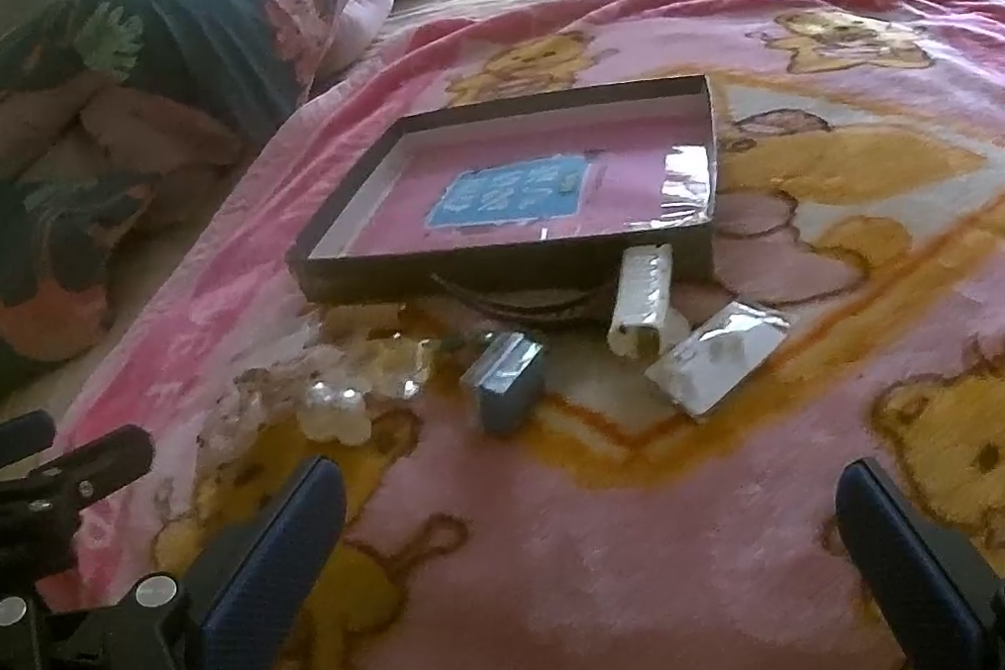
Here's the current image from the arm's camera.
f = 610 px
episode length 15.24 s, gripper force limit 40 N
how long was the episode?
15.24 s
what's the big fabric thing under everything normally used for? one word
Warmth
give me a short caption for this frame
Open box and small items on a blanket
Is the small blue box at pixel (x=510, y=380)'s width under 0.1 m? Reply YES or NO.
YES
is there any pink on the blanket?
Yes, much of the blanket is pink.
